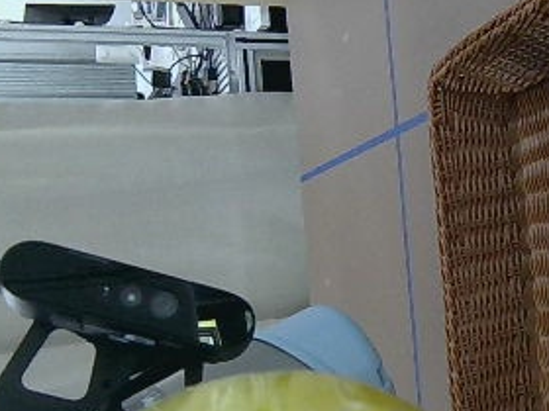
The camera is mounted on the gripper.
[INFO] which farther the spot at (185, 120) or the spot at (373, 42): The spot at (185, 120)
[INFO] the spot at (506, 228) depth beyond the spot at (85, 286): 395 mm
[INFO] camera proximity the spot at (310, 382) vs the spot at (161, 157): The spot at (310, 382)
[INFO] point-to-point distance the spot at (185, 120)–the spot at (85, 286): 1610 mm
